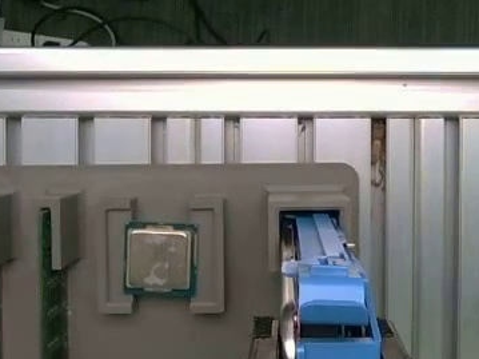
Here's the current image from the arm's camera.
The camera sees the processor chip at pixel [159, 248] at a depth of 27 centimetres.
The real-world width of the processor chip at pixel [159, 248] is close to 3 centimetres.
